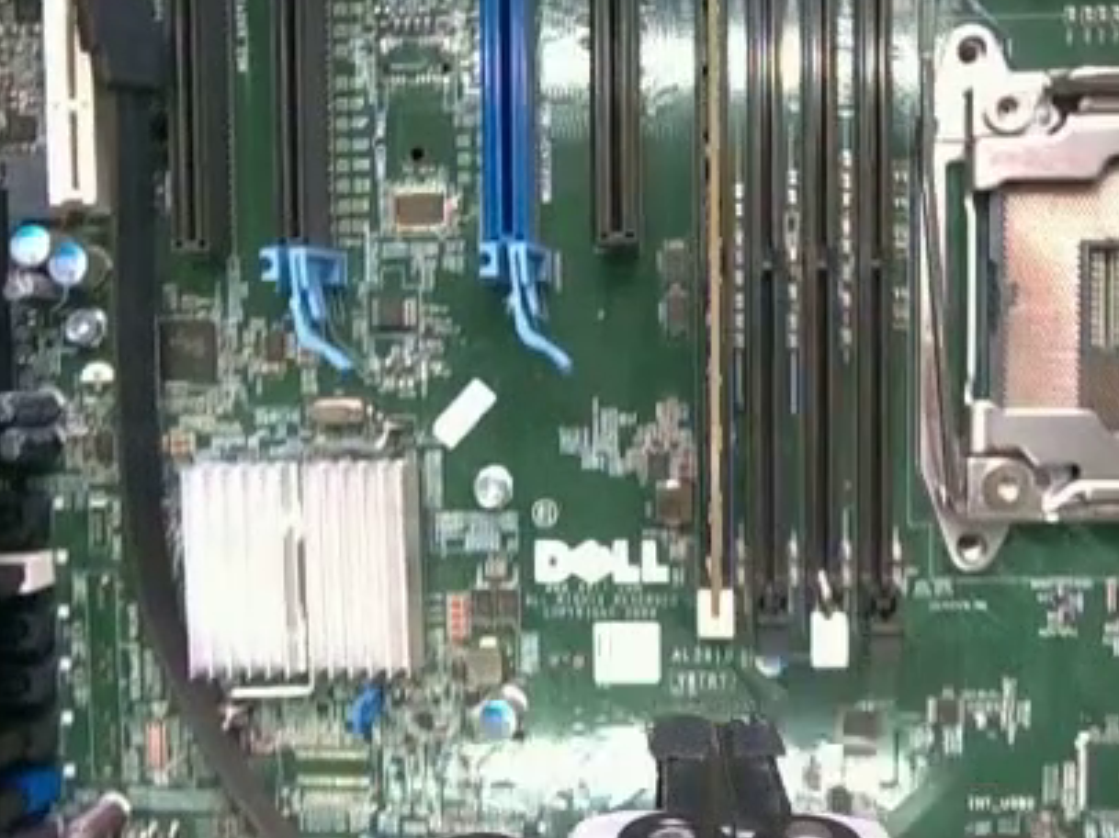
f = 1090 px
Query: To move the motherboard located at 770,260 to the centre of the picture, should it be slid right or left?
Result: Left.
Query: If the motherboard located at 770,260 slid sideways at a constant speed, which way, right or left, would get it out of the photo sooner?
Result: Right.
